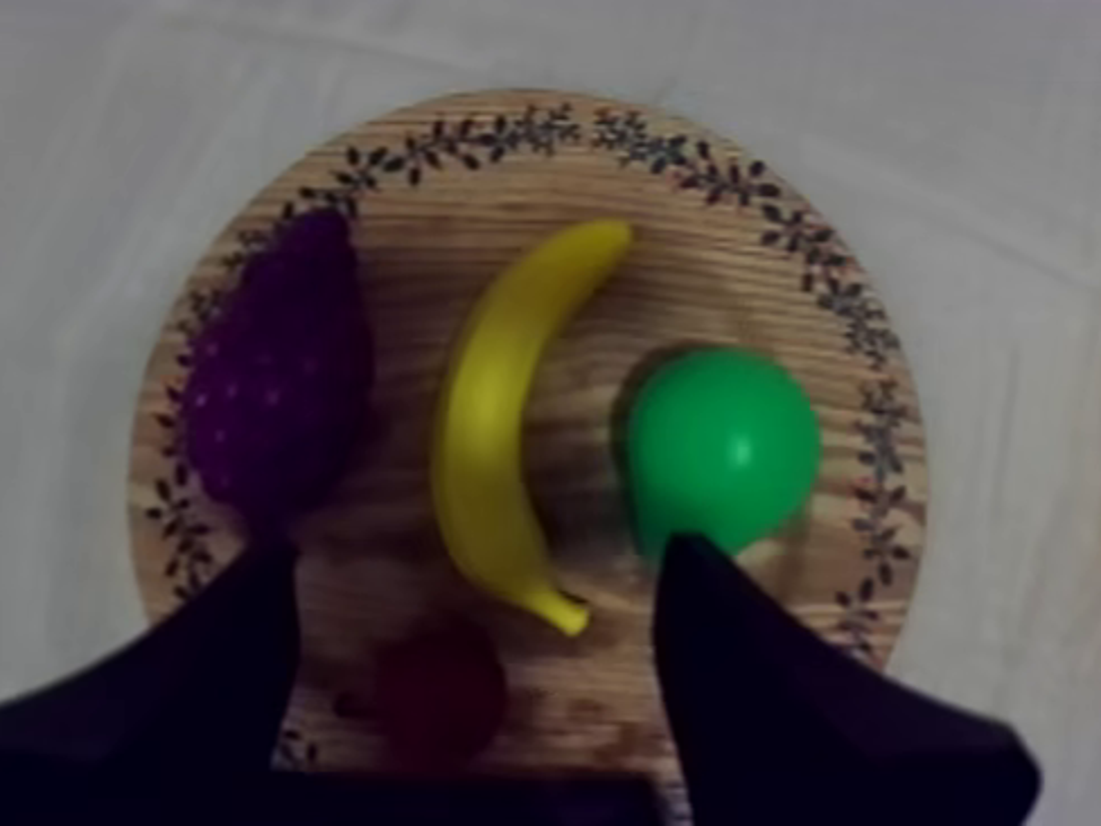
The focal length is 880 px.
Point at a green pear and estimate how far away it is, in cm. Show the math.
Pixel: (723, 438)
Opposite edges: (622, 460), (819, 438)
Apparent size = √((819 - 622)² + (460 - 438)²) = 198 px
True size ≈ 6.6 cm
Depth = focal length × true size / apparent size = 880 × 6.6 / 198 = 29.3 cm
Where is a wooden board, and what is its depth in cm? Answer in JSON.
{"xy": [495, 132], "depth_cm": 32.7}
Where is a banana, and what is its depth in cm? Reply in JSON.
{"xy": [506, 429], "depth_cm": 29.3}
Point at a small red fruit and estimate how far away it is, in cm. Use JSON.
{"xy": [438, 687], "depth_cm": 28.4}
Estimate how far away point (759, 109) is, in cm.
33.7
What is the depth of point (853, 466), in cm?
31.3
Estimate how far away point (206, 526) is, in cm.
31.5
